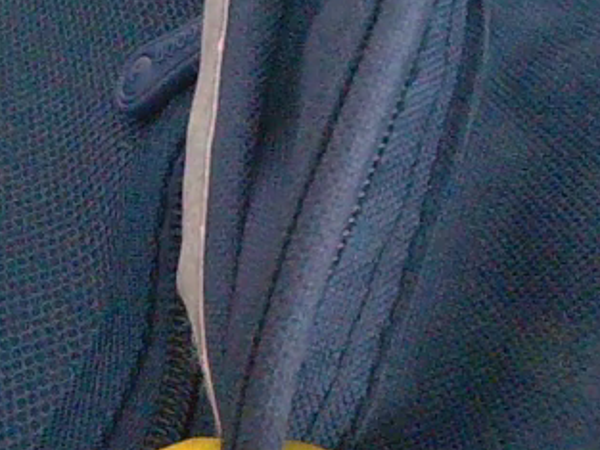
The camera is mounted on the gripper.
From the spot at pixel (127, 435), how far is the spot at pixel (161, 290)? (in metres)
about 0.024 m
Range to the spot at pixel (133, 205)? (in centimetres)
about 13.5 cm
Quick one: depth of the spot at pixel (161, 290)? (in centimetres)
about 12.7 cm
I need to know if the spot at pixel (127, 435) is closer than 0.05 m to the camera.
no
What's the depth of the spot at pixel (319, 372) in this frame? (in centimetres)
about 9.5 cm
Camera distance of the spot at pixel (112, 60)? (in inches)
about 5.8 in
